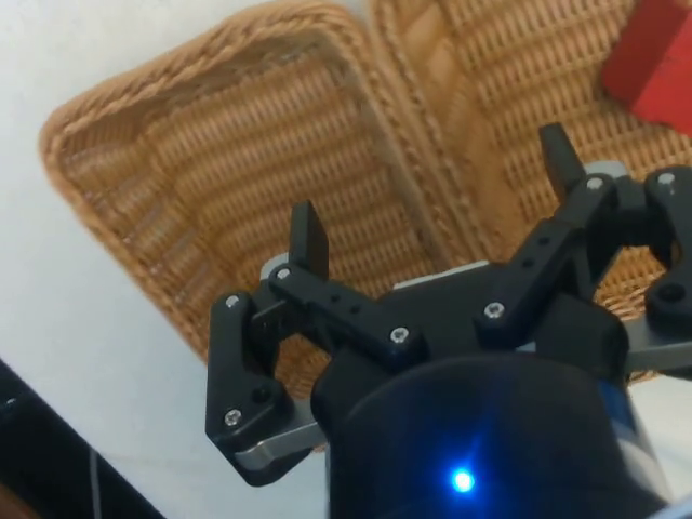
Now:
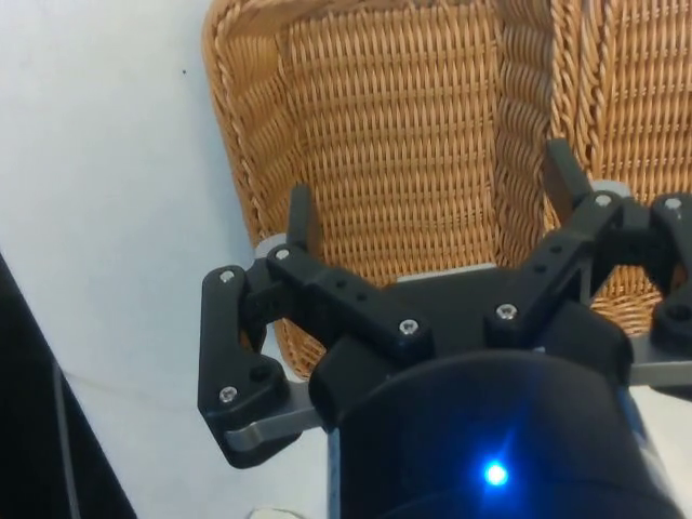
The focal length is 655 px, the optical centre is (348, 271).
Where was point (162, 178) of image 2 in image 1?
[113, 287]
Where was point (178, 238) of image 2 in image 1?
[151, 334]
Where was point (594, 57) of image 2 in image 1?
[403, 85]
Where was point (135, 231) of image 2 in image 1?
[113, 337]
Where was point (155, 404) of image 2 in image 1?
[201, 483]
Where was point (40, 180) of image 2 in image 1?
[20, 311]
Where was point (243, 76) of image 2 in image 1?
[105, 191]
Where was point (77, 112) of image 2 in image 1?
[21, 249]
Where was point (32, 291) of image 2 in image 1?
[58, 404]
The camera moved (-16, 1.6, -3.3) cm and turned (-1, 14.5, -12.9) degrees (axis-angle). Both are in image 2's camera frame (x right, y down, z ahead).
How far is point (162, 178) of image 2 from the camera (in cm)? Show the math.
In image 1: (113, 287)
Lens distortion: small
Corrected for the turn = (113, 287) rotated by (1, -14.5, 12.9) degrees = (-92, 196)
Parallax in x = -92 - 162 = -254 px
Pixels from centre = -92 - 348 = -440 px
Depth = (focal length · move right - pixels from centre · move ahead) / parallax = (655 · (-16) - (-440) · (-3.3)) / (-254) = (-10480 - 1452) / (-254) = -11932 / (-254) = 47.0 cm
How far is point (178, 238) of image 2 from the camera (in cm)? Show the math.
In image 1: (151, 334)
Lens distortion: small
Corrected for the turn = (151, 334) rotated by (1, -14.5, 12.9) degrees = (-57, 258)
Parallax in x = -57 - 178 = -235 px
Pixels from centre = -57 - 348 = -405 px
Depth = (focal length · move right - pixels from centre · move ahead) / parallax = (655 · (-16) - (-405) · (-3.3)) / (-235) = (-10480 - 1336.5) / (-235) = -11816.5 / (-235) = 50.3 cm
